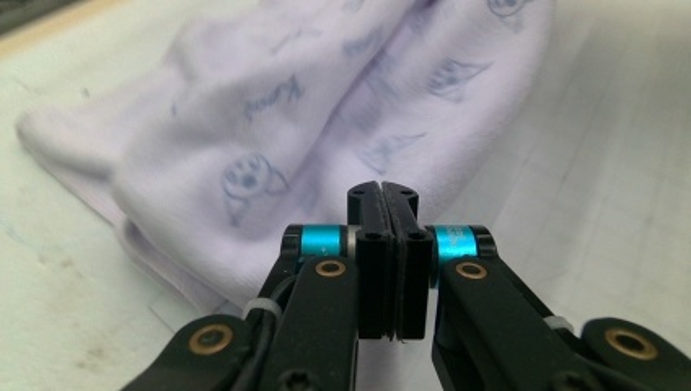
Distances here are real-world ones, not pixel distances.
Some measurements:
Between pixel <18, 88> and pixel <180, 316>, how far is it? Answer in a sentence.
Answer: Between pixel <180, 316> and pixel <18, 88>, the distance is 23.4 cm.
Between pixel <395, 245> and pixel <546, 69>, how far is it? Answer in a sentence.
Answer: Between pixel <546, 69> and pixel <395, 245>, the distance is 26.8 cm.
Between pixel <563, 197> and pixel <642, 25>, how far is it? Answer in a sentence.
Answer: Between pixel <642, 25> and pixel <563, 197>, the distance is 23.1 cm.
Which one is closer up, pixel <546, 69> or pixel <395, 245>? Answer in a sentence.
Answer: Of pixel <546, 69> and pixel <395, 245>, nearest the camera position is pixel <395, 245>.
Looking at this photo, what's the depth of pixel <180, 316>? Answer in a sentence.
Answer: Pixel <180, 316> sits 16.8 cm from the camera.
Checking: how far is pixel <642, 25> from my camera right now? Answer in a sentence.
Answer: The depth of pixel <642, 25> is 31.4 cm.
